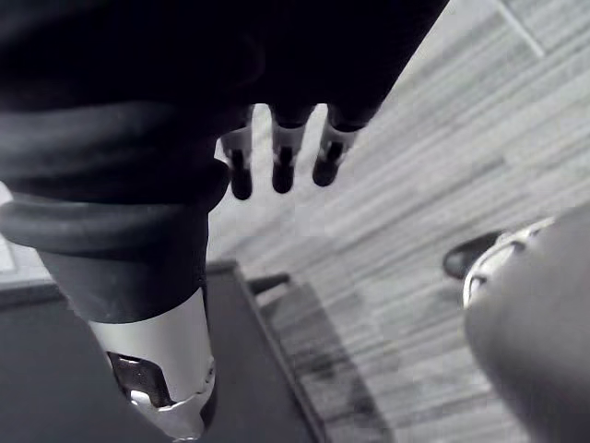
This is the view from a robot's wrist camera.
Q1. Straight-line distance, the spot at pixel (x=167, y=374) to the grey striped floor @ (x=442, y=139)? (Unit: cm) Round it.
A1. 56 centimetres

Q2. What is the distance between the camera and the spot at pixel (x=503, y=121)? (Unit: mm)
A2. 457 millimetres

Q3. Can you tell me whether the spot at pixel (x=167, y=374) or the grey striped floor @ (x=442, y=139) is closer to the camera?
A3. the spot at pixel (x=167, y=374)

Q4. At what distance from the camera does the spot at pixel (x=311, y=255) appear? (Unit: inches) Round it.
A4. 25 inches

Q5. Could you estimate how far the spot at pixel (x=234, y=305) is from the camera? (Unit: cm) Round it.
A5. 40 centimetres

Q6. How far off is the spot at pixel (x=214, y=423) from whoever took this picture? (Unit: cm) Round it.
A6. 29 centimetres

